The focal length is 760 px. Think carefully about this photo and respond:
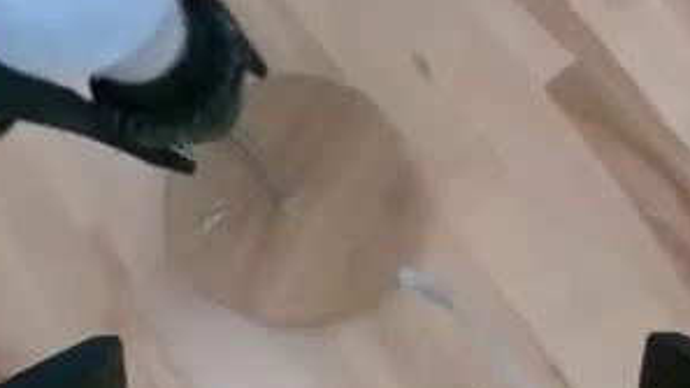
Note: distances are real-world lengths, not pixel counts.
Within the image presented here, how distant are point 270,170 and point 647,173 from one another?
0.223 m

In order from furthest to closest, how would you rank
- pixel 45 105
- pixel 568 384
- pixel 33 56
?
pixel 568 384 → pixel 45 105 → pixel 33 56

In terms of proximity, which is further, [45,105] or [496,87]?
[496,87]

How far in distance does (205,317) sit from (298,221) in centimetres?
7.9

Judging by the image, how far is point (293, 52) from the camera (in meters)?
0.483

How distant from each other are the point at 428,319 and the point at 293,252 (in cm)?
8.9

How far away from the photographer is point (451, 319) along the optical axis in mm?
437

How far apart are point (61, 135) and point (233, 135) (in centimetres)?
11.1

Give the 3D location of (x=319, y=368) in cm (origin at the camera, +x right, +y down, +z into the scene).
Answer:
(-1.5, 10.1, 43.6)

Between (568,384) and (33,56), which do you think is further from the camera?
(568,384)

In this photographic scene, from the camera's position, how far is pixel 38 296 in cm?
45.9

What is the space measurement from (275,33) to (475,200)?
164 mm

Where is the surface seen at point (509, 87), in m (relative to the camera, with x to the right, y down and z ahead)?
(0.100, -0.064, 0.466)

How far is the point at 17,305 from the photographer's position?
0.459m

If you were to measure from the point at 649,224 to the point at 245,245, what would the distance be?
23.7 centimetres

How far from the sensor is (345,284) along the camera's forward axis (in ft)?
1.460

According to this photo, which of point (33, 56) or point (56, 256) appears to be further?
point (56, 256)

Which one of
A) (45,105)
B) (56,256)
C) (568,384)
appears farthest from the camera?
(56,256)

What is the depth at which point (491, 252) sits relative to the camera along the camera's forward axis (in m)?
0.444

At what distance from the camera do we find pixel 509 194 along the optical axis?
451mm

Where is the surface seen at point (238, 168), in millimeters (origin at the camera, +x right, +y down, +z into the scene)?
(-65, -15, 468)

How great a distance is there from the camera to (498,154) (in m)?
0.457

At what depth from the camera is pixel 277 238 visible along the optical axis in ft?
1.494
